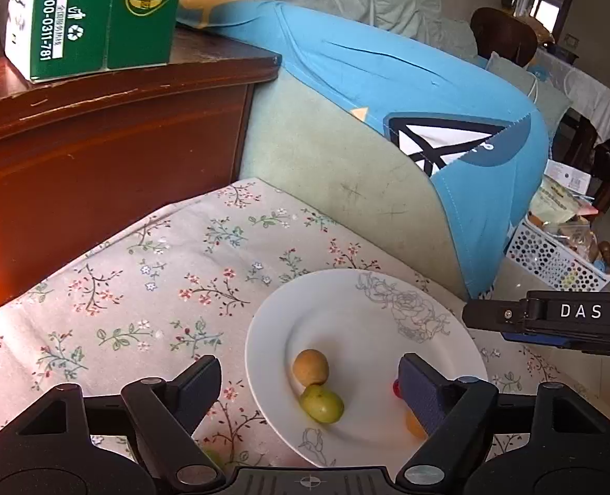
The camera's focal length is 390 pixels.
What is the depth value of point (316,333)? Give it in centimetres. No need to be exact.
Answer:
31 cm, roughly.
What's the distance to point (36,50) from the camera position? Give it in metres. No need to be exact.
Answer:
That's 0.19 m.
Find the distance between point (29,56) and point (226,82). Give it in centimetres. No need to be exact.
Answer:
I'd say 20 cm.
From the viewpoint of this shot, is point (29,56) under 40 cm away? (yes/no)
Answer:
yes
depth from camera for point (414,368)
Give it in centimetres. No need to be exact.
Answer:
Roughly 12 cm from the viewpoint.
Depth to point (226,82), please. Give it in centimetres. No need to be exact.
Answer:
35 cm or so.
